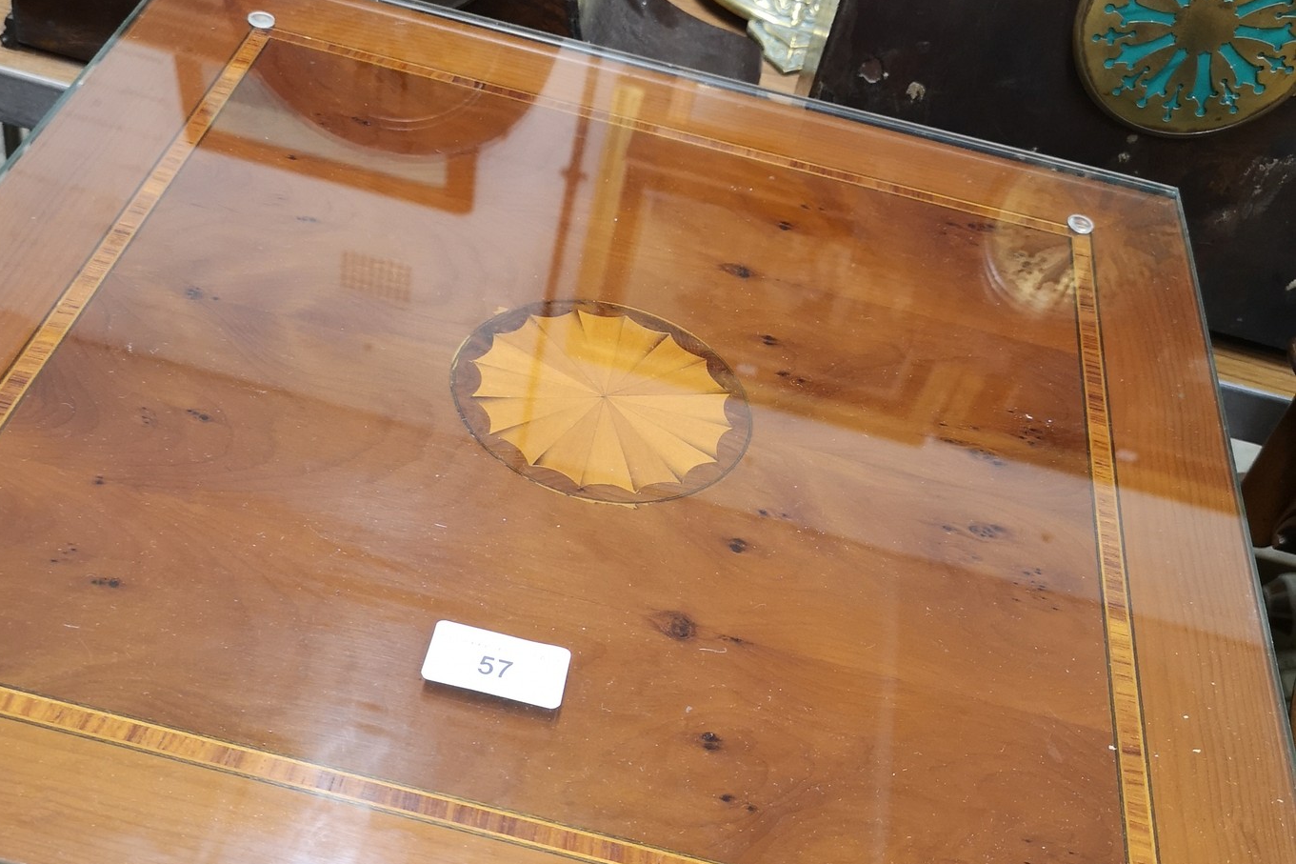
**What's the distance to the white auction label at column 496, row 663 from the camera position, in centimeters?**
62.9 cm

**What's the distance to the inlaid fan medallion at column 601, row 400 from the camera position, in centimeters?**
73.3 cm

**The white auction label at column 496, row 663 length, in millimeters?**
42 mm

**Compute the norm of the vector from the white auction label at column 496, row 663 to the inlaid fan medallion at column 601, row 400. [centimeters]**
14.0 cm

